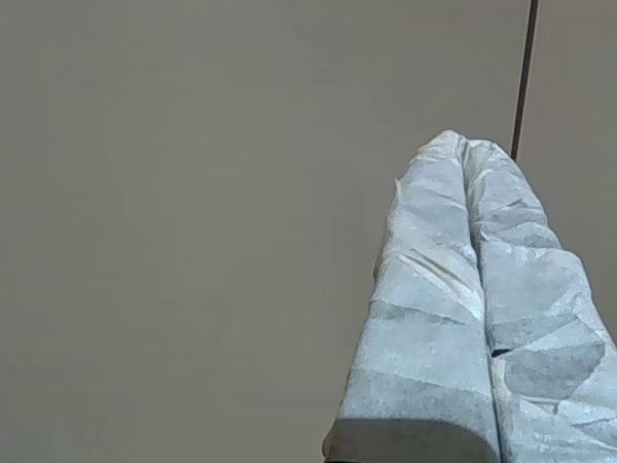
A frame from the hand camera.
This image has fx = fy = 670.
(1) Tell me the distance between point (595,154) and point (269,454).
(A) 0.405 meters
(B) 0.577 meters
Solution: (A) 0.405 meters
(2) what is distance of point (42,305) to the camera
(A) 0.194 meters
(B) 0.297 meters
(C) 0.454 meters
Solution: (C) 0.454 meters
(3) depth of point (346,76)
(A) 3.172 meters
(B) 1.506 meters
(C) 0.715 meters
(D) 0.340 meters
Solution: (D) 0.340 meters
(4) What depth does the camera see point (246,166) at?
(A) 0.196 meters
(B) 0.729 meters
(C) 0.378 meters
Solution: (C) 0.378 meters
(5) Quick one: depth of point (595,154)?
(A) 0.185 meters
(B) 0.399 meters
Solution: (B) 0.399 meters
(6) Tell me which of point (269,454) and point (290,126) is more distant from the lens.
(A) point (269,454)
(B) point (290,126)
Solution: (A) point (269,454)
